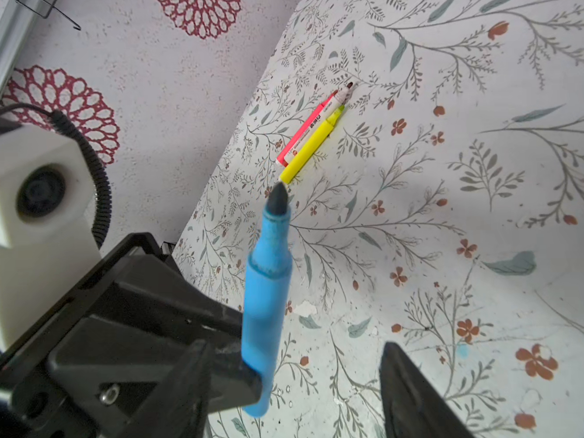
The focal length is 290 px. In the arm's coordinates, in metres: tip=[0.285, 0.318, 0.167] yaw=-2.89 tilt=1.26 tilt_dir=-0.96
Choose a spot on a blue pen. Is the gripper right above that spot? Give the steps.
Blue pen: at (267, 267)
Where the gripper would land: (474, 386)
Offset right in the picture ≈ 0.013 m, after correcting for the viewing angle (in raw pixels, the point is left of the landing spot)
Offset up in the picture ≈ 0.018 m
Picture right, in the arm's axes = (cos(yaw), sin(yaw)) = (cos(-2.89), sin(-2.89)) = (-0.969, -0.249)
Picture up, in the arm's axes = (-sin(yaw), cos(yaw)) = (0.249, -0.969)
Move = offset right * picture right + offset up * picture up = 0.013 * (-0.969, -0.249) + 0.018 * (0.249, -0.969) = (-0.008, -0.021) m
Goal = tip + move = (0.285, 0.318) + (-0.008, -0.021) = (0.277, 0.297) m
Distance to move = sqrt((-0.008)^2 + (-0.021)^2) = 0.022 m
Lined up (within 0.02 m)? 0.022 >= 0.02, so no
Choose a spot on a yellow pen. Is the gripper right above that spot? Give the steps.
Yellow pen: at (326, 126)
Where the gripper would land: (474, 386)
Offset right in the picture ≈ -0.076 m
Offset up in the picture ≈ 0.259 m
Picture right, in the arm's axes = (cos(yaw), sin(yaw)) = (cos(-2.89), sin(-2.89)) = (-0.969, -0.249)
Picture up, in the arm's axes = (-sin(yaw), cos(yaw)) = (0.249, -0.969)
Move = offset right * picture right + offset up * picture up = -0.076 * (-0.969, -0.249) + 0.259 * (0.249, -0.969) = (0.138, -0.232) m
Goal = tip + move = (0.285, 0.318) + (0.138, -0.232) = (0.423, 0.086) m
Distance to move = sqrt(0.138^2 + (-0.232)^2) = 0.270 m
Lined up (within 0.02 m)? 0.270 >= 0.02, so no
